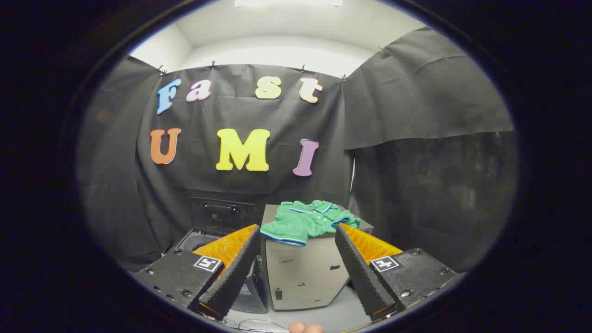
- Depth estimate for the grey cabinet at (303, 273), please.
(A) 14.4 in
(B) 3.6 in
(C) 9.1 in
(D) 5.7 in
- (A) 14.4 in
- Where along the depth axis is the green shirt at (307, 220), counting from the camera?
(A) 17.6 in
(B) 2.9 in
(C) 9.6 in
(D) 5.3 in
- (A) 17.6 in
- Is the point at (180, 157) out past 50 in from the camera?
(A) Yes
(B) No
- (B) No
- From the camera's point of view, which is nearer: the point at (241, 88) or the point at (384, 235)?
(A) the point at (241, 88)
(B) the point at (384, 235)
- (B) the point at (384, 235)
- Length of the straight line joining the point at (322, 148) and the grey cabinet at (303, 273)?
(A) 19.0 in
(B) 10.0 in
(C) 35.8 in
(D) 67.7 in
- (C) 35.8 in
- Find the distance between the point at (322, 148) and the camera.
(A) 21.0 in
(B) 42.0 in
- (B) 42.0 in
